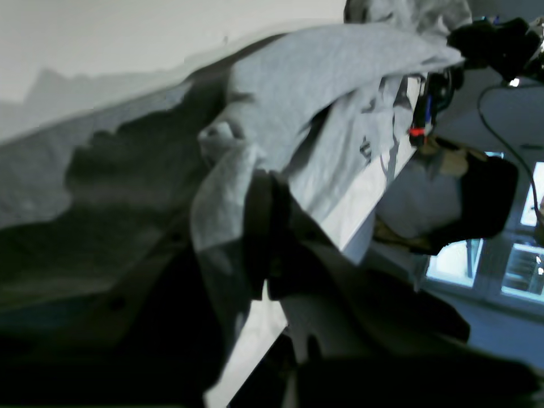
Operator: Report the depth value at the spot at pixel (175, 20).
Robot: 7.0 in.
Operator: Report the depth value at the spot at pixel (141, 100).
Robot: 6.5 in.
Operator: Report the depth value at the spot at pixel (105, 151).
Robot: 5.6 in.
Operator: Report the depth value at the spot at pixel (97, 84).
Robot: 5.7 in.
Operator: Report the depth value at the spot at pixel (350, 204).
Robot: 19.9 in.
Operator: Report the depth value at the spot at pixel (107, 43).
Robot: 5.8 in.
